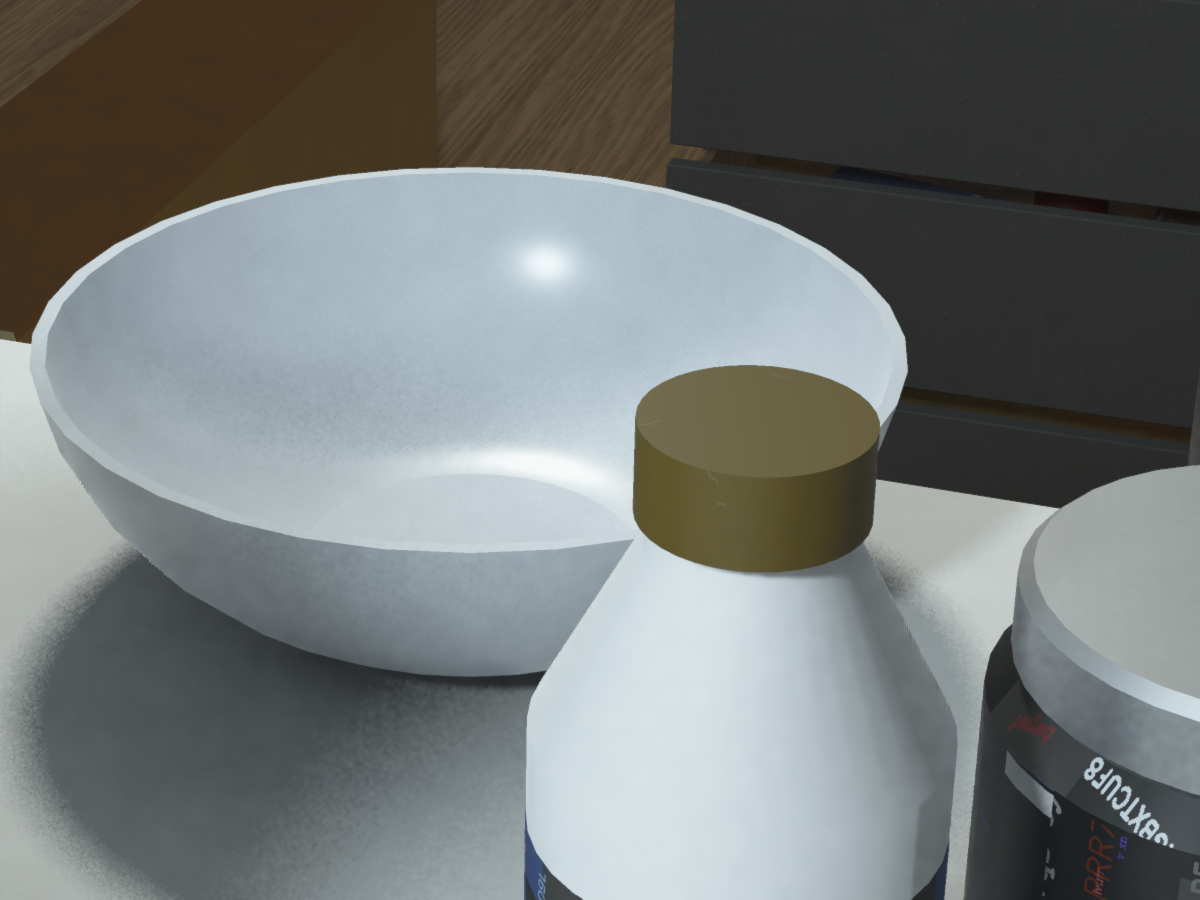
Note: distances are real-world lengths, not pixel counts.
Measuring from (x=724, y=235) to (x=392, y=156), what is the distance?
193.1 centimetres

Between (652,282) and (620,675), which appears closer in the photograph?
(620,675)

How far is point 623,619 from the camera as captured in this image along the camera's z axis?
1.239 ft

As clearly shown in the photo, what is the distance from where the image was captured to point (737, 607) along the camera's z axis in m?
0.369

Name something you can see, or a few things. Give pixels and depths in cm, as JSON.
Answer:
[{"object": "bowl", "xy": [421, 393], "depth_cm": 66.9}]

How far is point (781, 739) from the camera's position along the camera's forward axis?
369mm

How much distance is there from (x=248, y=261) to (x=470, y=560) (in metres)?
0.156

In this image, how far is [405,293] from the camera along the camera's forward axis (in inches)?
26.58

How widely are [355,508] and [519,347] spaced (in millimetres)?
59

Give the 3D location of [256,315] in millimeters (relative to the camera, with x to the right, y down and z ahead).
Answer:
(-75, -29, 661)

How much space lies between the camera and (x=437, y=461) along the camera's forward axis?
658mm

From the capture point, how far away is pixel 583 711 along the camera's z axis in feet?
1.246

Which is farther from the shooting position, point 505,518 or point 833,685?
point 505,518

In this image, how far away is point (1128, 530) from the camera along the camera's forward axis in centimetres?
43.2

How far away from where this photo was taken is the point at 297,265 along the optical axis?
667 mm

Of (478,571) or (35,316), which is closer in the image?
(478,571)

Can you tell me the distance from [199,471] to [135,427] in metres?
0.017

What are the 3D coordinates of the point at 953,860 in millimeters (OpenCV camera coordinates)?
(63, 73, 540)
